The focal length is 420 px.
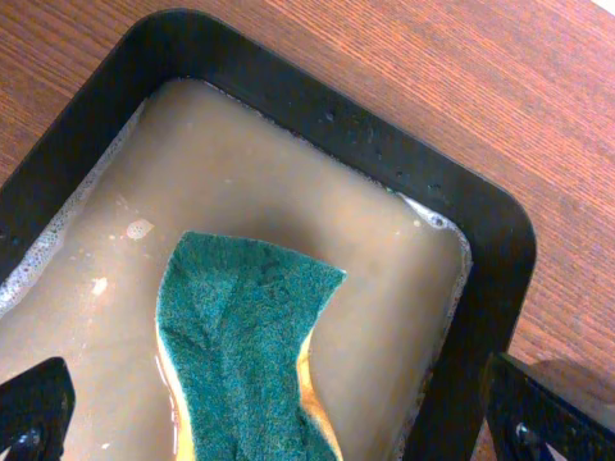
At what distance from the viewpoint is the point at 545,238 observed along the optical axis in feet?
0.779

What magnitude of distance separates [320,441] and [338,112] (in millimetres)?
132

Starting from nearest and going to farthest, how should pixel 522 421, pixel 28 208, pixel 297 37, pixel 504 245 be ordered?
pixel 522 421, pixel 28 208, pixel 504 245, pixel 297 37

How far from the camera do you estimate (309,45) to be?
23.2 cm

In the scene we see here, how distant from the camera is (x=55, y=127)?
0.144m

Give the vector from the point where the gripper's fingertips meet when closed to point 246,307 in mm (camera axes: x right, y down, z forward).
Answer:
(-15, -5, 58)

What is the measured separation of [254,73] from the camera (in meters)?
0.186

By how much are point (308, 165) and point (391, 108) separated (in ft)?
0.213

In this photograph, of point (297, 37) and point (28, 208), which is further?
point (297, 37)

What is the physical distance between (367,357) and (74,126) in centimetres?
15.5

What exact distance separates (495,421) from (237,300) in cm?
9.1

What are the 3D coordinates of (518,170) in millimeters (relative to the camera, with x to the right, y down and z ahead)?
(120, -34, 245)

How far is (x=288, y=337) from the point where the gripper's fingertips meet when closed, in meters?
0.060

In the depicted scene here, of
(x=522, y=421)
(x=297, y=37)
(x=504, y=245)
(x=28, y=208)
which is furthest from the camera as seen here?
(x=297, y=37)

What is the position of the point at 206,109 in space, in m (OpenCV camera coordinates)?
(-0.049, -0.059, 0.200)

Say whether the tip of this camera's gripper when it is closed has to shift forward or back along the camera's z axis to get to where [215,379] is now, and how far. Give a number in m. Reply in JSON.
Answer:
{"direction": "forward", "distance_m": 0.051}

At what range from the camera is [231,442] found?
5.61 inches

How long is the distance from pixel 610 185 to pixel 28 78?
0.325m

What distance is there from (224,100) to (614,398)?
0.249 metres

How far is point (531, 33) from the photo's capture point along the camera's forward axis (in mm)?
277

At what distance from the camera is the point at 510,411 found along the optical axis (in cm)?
8.8

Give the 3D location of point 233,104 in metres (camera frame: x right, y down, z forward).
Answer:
(-0.037, -0.063, 0.205)

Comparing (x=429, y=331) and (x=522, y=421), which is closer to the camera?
(x=522, y=421)

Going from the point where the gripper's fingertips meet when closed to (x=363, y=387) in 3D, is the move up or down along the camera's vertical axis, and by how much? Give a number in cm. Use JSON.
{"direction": "down", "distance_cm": 3.5}

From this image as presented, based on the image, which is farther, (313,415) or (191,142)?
(191,142)

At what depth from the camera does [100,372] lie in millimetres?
161

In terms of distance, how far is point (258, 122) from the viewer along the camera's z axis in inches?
8.10
